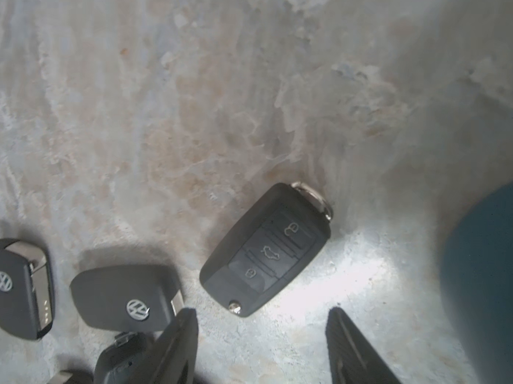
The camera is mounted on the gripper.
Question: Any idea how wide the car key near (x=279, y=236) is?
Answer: 3.5 cm

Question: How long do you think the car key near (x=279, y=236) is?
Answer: 7.1 cm

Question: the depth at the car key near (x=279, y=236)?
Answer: 10.6 cm

